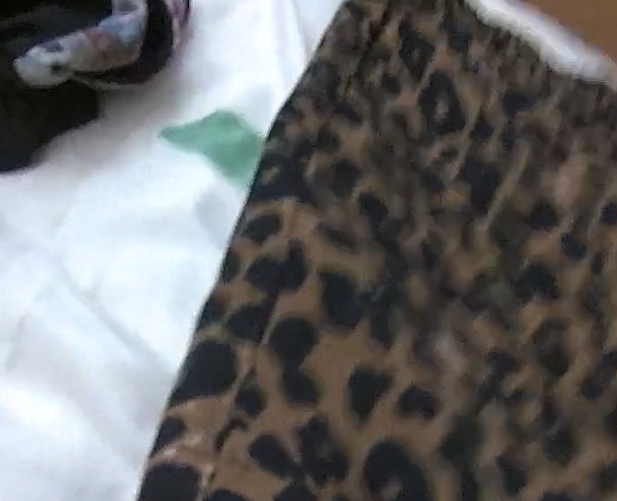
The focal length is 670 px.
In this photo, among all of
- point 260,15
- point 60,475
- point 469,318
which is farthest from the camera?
point 260,15

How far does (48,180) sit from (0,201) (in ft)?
0.058

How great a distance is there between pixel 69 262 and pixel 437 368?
0.111 m

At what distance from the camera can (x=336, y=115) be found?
23.9 centimetres

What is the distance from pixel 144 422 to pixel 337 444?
0.159 feet

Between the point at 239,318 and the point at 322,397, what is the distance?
0.029 m

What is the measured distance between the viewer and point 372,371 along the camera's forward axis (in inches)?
6.98

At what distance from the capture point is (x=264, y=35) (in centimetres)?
28.9

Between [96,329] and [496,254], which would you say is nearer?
[96,329]

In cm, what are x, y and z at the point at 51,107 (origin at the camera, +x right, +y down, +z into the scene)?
(-7.9, -4.8, 19.6)

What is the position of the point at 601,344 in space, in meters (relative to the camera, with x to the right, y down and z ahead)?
(0.112, 0.030, 0.231)

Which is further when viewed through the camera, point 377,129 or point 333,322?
point 377,129

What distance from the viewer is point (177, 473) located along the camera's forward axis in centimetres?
13.4

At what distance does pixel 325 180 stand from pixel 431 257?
0.044 m

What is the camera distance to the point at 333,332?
17.8 cm

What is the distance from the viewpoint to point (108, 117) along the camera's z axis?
8.72 inches

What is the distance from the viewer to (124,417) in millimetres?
154

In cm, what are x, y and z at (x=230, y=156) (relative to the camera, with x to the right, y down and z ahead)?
(-2.6, -3.2, 22.4)

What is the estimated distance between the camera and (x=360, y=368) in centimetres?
17.6

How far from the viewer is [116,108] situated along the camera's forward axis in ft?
0.741

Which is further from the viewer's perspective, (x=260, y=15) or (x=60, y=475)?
(x=260, y=15)

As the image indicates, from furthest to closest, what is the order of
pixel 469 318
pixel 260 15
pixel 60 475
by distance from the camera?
pixel 260 15 > pixel 469 318 > pixel 60 475

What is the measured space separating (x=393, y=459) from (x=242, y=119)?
0.446 feet
